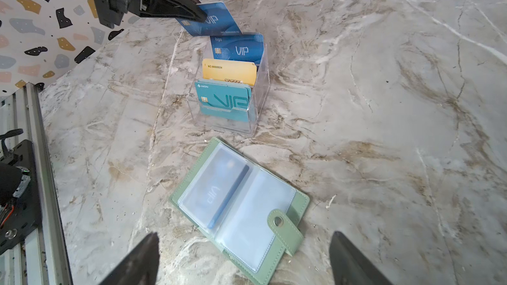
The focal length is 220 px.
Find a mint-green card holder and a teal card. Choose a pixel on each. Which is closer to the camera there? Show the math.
Mint-green card holder: pixel (261, 217), depth ≈ 25.4 cm
Teal card: pixel (224, 103), depth ≈ 32.5 cm
Depths: 25.4 < 32.5
Answer: mint-green card holder
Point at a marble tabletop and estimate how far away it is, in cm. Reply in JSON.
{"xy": [409, 97], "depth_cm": 28.8}
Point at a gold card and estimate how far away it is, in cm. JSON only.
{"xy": [229, 73], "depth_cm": 32.2}
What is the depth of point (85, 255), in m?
0.295
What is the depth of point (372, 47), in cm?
34.3
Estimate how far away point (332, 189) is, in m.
0.257
